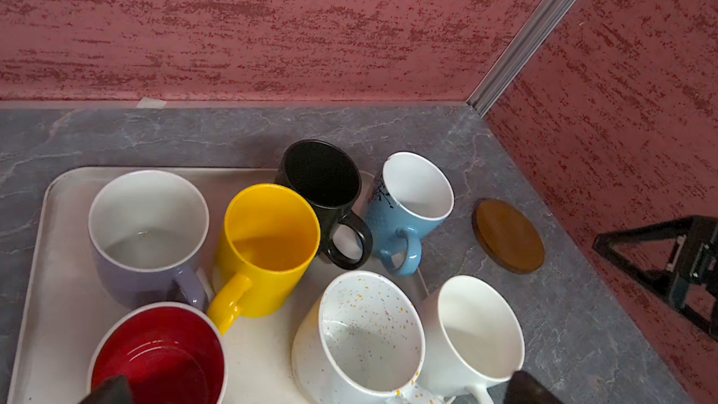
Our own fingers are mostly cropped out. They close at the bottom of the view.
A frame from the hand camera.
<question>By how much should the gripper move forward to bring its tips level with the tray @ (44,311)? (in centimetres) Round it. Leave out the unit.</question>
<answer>17</answer>
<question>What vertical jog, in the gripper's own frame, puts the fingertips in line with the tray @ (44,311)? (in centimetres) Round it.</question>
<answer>14 down</answer>
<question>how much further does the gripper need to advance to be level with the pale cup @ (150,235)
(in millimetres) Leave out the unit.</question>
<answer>246</answer>
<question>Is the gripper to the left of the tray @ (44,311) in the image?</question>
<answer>no</answer>
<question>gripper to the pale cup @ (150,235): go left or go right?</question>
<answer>left</answer>
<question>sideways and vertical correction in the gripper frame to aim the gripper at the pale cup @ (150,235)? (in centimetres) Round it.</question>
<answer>16 left and 12 down</answer>
